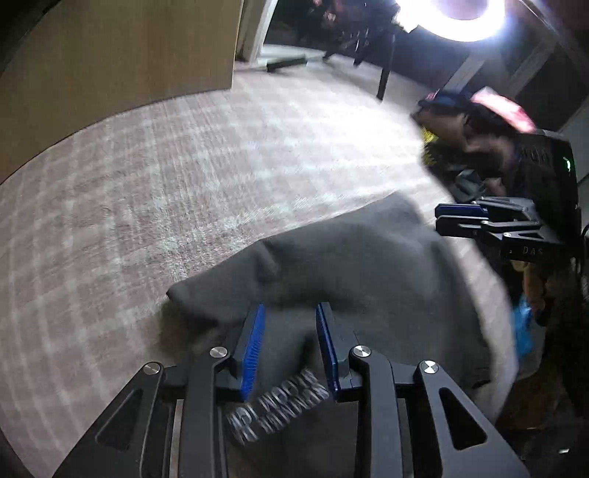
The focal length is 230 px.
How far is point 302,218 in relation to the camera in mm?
215

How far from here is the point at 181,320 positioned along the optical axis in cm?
14.6

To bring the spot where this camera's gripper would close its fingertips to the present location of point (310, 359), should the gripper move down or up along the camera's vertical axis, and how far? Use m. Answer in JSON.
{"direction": "down", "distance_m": 0.032}

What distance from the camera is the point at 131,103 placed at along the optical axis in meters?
0.191

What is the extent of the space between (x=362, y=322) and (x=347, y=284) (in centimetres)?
2.9

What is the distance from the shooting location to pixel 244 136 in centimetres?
23.9

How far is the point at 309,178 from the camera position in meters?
0.240

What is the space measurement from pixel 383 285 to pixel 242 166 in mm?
174

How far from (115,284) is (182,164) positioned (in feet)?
0.431

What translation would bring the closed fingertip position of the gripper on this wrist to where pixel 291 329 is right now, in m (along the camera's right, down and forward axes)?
(-0.001, 0.016, 0.002)

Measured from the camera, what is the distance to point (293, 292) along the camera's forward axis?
14.5 cm

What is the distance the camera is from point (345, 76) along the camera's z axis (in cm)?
42.8

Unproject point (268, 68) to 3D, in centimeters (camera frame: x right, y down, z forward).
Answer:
(-4.5, -34.0, 33.3)

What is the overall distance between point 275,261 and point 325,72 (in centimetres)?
48.8

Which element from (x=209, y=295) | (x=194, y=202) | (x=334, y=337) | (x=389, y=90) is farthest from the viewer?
(x=389, y=90)

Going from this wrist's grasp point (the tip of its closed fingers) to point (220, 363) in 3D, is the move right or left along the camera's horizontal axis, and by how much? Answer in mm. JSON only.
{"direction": "left", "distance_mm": 25}

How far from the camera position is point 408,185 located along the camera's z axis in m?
0.301

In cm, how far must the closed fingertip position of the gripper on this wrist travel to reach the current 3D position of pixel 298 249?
4.1

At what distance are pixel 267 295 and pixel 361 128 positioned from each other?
32.1cm

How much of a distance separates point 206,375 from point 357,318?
0.111 metres

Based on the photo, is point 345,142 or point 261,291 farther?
point 345,142

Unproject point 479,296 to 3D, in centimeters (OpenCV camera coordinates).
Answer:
(27.5, 7.3, 24.3)

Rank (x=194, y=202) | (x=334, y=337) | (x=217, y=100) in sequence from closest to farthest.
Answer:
(x=334, y=337) → (x=194, y=202) → (x=217, y=100)

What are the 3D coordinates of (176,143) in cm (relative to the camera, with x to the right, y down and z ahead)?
(-12.8, -11.4, 20.8)

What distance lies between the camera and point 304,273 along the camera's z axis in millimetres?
149

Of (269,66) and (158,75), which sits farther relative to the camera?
(269,66)

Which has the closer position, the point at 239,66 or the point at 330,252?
the point at 330,252
